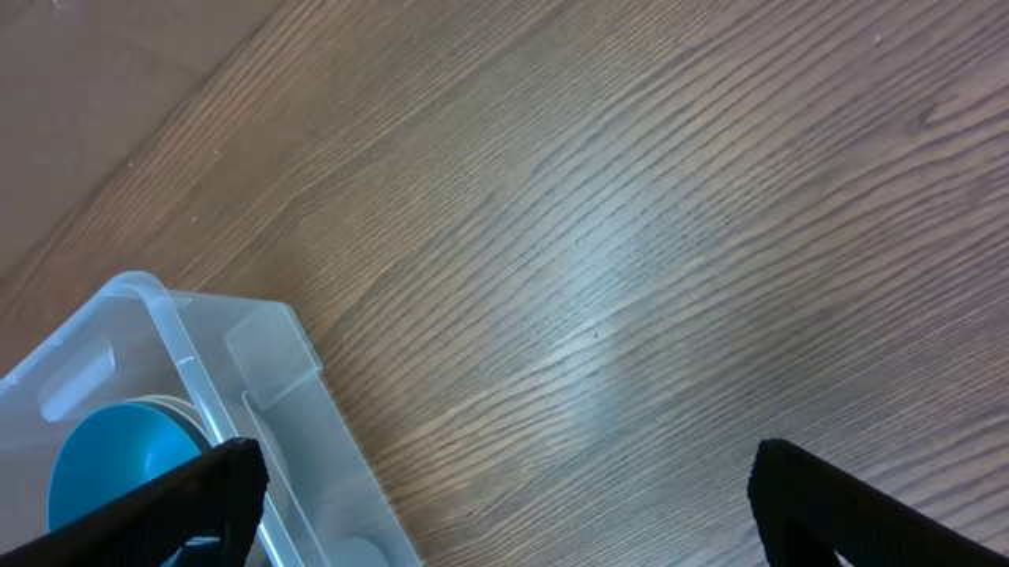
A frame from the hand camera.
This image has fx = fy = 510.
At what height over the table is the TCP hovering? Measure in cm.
27.5 cm
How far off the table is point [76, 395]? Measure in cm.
9.8 cm
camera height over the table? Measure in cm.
36.6 cm
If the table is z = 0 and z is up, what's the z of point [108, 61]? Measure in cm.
6.7 cm
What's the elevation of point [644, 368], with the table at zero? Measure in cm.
0.0 cm
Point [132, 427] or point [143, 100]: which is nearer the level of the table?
point [143, 100]
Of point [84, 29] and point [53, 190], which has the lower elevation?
point [53, 190]
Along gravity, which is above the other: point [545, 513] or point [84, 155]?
point [84, 155]
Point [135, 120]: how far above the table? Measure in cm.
1.6 cm
